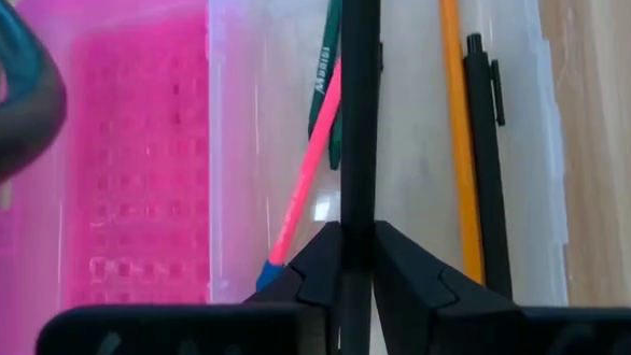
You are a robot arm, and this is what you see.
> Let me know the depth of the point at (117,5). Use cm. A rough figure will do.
~21 cm
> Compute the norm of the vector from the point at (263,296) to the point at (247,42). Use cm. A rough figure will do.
~15 cm
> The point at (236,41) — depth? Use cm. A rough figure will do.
~17 cm
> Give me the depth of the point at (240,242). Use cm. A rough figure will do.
~17 cm
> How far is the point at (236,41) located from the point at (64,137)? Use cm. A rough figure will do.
~13 cm
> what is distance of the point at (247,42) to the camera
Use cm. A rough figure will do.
~18 cm
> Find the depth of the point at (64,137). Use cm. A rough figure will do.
~22 cm
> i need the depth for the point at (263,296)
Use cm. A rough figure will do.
~6 cm
